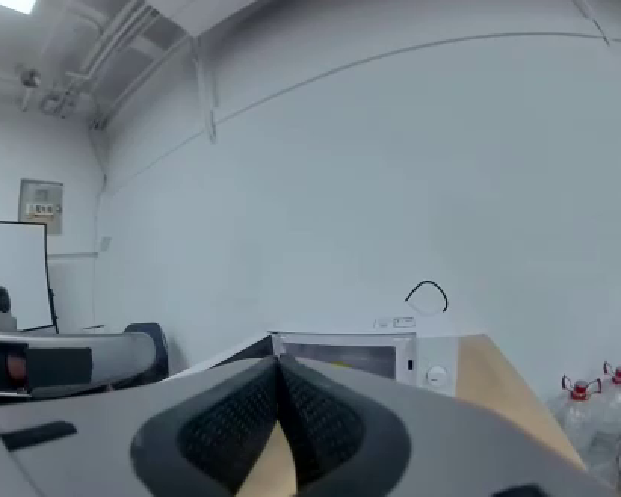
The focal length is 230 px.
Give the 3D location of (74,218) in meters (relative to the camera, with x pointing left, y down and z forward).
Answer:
(2.313, -0.293, 1.553)

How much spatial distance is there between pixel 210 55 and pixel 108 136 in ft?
5.51

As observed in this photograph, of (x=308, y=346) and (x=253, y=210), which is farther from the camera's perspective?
(x=253, y=210)

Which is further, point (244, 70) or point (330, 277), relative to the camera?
point (244, 70)

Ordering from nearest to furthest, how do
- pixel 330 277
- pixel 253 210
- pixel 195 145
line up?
pixel 330 277 → pixel 253 210 → pixel 195 145

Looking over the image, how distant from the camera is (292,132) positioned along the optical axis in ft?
3.56

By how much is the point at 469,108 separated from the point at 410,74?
306 millimetres

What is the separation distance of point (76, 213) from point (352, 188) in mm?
2573

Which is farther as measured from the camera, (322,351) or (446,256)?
(446,256)

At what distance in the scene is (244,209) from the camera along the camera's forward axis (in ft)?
3.89

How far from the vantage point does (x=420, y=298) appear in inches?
35.37

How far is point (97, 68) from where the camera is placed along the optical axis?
1.13 metres

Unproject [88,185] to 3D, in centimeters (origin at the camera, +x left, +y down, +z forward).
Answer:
(230.5, -66.8, 168.4)

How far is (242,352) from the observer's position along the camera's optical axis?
43.0 cm

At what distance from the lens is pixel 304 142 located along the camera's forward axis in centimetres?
106.4

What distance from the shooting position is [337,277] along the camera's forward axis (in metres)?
1.02

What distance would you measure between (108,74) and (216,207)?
189.7 cm

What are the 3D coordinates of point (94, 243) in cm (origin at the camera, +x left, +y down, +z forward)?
(218.4, -3.5, 172.2)

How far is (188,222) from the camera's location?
52.86 inches

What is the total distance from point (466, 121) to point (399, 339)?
943mm

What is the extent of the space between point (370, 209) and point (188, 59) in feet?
6.30

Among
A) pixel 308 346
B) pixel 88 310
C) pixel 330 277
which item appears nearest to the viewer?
pixel 308 346

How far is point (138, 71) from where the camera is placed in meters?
1.43
